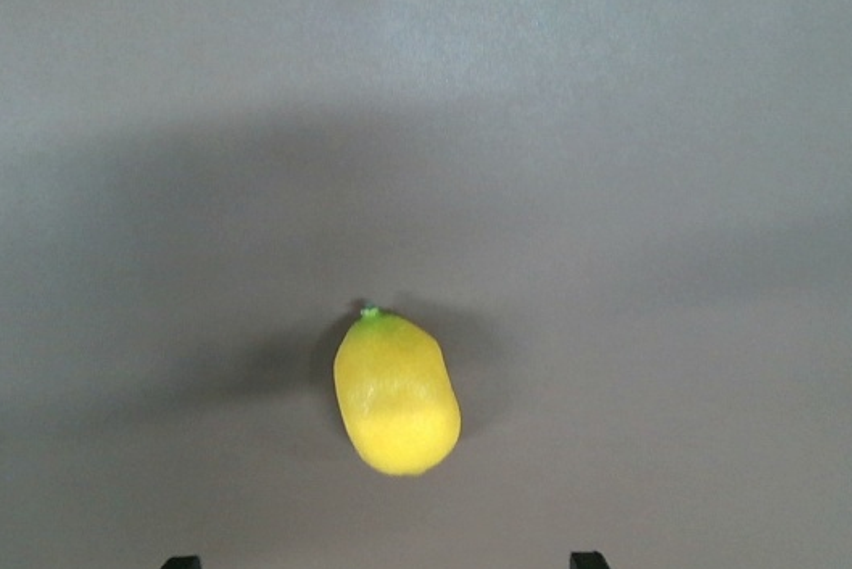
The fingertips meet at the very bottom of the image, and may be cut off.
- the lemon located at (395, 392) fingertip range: 5.6 inches
